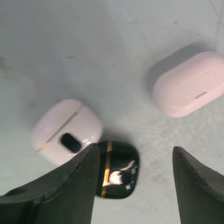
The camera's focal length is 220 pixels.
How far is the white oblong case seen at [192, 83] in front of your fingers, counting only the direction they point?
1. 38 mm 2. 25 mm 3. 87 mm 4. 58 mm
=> 4. 58 mm
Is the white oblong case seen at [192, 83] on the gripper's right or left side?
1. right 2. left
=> 1. right
